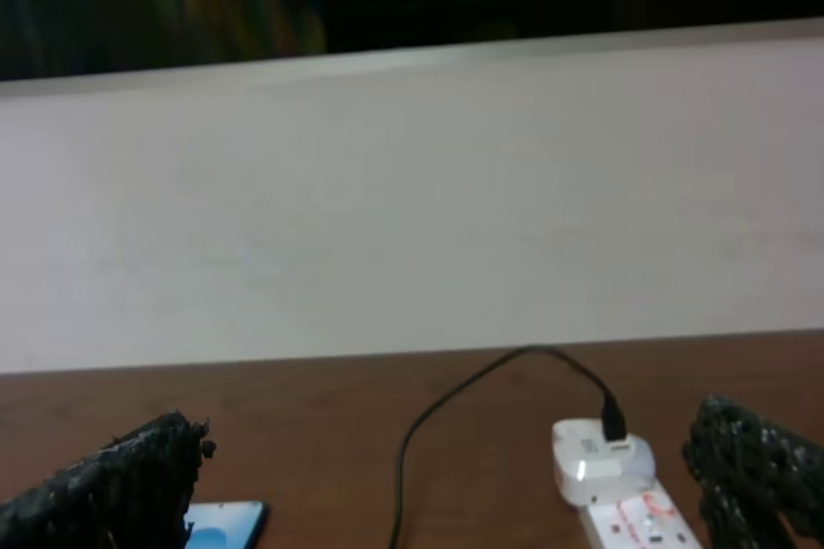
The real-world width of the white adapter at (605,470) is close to 7 cm.
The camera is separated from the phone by 38 cm.
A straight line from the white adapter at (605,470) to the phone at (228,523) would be 29 cm long.
